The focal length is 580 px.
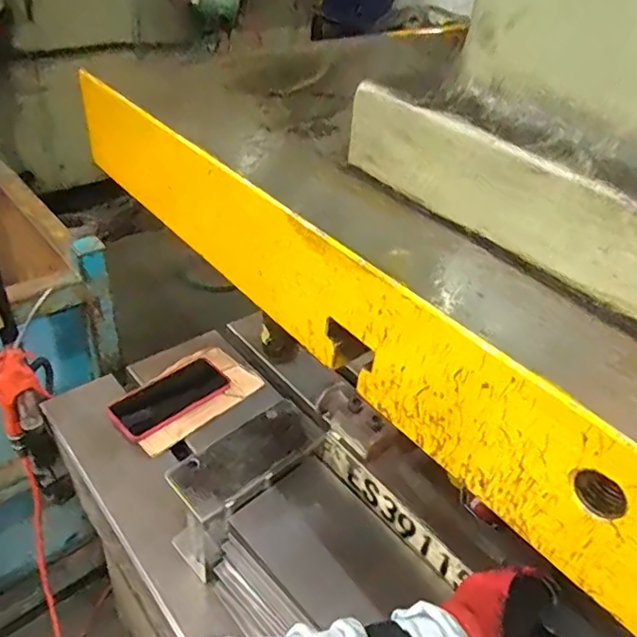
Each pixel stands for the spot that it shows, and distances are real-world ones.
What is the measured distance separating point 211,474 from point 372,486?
17.2 centimetres

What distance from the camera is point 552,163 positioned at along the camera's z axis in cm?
28.3

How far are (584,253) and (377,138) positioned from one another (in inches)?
5.86

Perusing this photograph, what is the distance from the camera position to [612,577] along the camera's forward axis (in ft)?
0.81

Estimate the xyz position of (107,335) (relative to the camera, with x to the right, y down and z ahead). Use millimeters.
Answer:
(-420, 35, 1143)

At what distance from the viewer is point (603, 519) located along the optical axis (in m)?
0.24

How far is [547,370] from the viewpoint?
0.810 feet

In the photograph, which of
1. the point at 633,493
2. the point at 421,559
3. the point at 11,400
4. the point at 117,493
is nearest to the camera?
the point at 633,493

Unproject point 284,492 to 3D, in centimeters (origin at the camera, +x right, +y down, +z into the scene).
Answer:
(-3.6, 18.4, 60.7)

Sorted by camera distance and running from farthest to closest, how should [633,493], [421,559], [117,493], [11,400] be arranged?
[11,400] → [117,493] → [421,559] → [633,493]

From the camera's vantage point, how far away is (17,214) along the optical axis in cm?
124.2

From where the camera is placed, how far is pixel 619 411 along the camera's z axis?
0.756 feet

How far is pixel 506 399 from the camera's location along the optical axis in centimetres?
26.0

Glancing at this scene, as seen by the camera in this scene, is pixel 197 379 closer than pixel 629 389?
No

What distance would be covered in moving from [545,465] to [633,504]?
0.121 ft

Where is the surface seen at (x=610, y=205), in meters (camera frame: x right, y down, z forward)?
(0.134, -0.052, 0.265)

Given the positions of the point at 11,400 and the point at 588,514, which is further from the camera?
the point at 11,400

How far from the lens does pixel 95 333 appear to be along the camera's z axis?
44.73 inches

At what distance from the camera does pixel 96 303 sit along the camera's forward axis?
1092 mm

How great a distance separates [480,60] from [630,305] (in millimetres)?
158

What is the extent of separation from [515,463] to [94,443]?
2.158 feet

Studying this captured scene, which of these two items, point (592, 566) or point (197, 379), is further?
point (197, 379)

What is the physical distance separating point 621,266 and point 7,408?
81.3 centimetres
